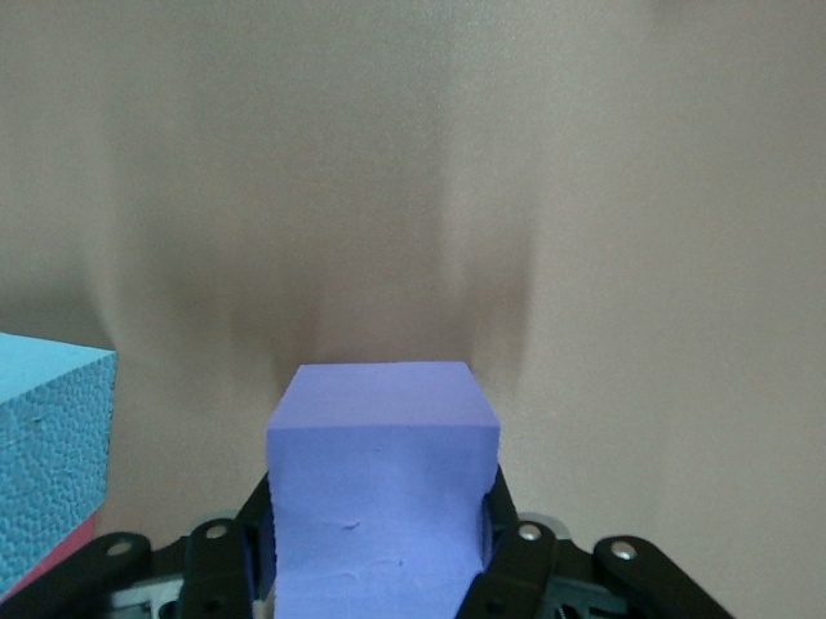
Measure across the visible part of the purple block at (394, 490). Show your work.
Physical size ≈ 5.5 cm
Edge pixels: (271, 490), (487, 490)
Size in pixels = 487 - 271 = 216 px
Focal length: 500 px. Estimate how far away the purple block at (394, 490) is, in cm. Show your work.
Distance = focal length × physical size / size in pixels = 500 × 5.5 / 216 = 12.7 cm
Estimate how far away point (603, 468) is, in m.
0.194
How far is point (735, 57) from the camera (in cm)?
17.0
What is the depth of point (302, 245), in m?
0.175
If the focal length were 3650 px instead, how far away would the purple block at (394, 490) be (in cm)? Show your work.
Distance = focal length × physical size / size in pixels = 3650 × 5.5 / 216 = 92.9 cm
